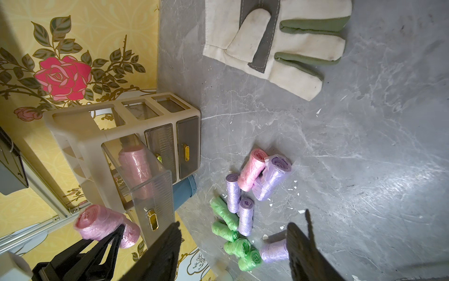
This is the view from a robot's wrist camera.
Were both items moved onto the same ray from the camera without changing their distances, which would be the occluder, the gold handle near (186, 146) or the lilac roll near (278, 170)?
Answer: The lilac roll
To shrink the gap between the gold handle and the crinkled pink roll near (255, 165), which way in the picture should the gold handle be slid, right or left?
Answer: Right
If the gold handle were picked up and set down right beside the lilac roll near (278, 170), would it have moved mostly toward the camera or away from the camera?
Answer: Toward the camera
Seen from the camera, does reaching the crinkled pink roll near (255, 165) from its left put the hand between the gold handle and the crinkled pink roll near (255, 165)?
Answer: Yes
